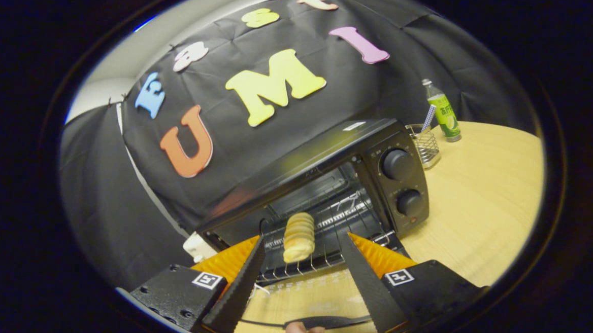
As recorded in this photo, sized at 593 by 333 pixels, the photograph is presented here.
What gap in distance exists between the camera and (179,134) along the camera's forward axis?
2.086 feet

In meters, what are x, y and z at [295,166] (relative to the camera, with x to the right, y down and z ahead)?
(-0.001, 0.000, 0.191)

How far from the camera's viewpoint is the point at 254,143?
0.595 m

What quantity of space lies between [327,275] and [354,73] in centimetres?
70.2

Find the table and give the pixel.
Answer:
(486,206)

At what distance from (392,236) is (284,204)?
0.908 feet

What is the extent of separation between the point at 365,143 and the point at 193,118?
752 mm

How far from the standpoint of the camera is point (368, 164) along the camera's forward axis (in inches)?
5.91

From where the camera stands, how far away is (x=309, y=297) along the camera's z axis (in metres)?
0.169

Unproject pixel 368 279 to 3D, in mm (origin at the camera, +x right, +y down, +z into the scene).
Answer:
(42, 75, 68)

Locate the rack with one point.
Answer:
(339, 216)

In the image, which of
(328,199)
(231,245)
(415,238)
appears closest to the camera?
(415,238)

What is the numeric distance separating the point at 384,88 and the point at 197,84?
829mm

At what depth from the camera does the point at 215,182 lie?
630 mm

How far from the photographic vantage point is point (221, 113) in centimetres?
60.7

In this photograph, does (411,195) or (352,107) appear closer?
(411,195)

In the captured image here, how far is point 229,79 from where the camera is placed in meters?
0.602

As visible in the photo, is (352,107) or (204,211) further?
(204,211)

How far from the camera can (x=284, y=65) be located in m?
0.566
